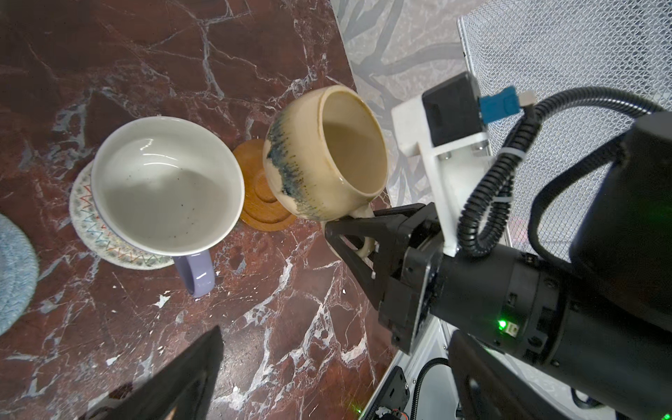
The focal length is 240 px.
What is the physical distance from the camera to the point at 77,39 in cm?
19.8

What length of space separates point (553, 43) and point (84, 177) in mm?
545

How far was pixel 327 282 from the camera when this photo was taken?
1.176 ft

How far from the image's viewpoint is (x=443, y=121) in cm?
13.2

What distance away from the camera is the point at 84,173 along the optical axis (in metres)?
0.19

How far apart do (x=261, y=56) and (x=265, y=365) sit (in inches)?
14.60

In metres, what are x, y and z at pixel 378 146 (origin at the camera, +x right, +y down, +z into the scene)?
(0.040, -0.054, 0.218)

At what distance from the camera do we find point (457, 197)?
0.454ft

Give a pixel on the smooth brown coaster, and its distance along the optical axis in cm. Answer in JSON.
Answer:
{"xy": [261, 203], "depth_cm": 28.9}

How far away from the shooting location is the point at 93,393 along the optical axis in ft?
0.60

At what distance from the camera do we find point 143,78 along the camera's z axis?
22.7 centimetres

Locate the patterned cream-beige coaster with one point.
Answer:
(109,236)

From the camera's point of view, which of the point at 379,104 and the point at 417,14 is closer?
the point at 417,14

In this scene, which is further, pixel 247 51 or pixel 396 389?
pixel 396 389

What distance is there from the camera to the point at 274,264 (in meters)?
0.30

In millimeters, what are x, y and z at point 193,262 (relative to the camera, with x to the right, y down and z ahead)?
(-102, 36, 170)

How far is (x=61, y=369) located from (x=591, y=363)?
32.9cm

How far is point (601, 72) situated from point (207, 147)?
1.529ft

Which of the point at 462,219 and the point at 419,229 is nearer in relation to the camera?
the point at 462,219
